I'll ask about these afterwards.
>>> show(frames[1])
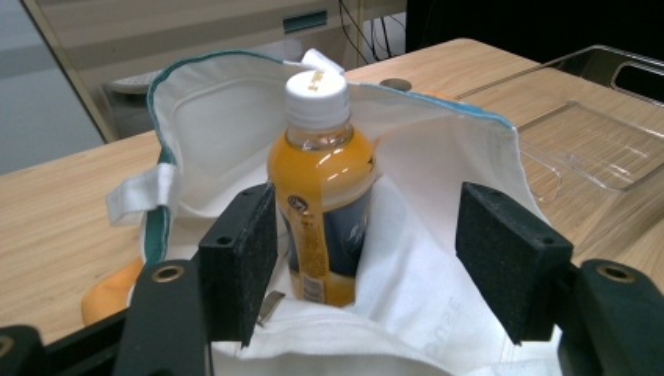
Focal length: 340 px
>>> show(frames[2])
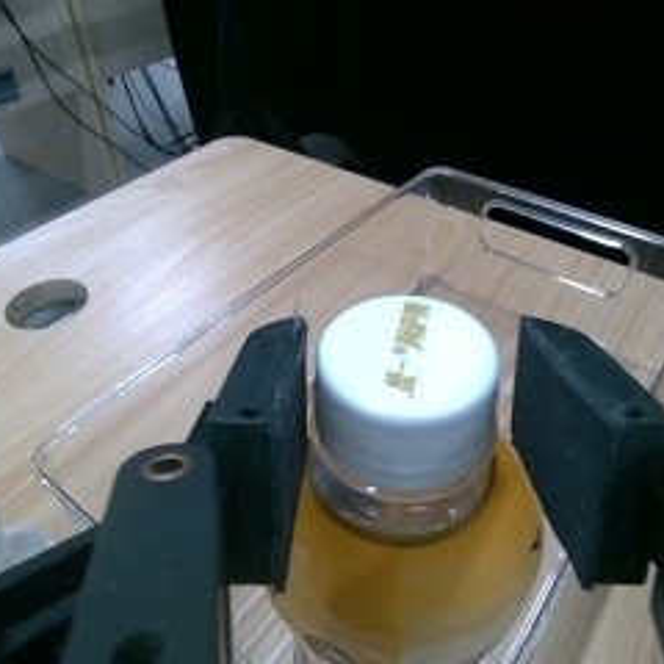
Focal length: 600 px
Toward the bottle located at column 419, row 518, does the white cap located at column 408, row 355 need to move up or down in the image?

down

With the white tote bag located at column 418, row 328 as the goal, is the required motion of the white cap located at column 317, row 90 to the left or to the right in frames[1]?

right

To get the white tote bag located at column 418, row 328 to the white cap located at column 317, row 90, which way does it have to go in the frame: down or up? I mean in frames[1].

up

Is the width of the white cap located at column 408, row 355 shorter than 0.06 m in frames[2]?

yes

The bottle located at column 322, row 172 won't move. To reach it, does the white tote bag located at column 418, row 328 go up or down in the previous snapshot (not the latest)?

up

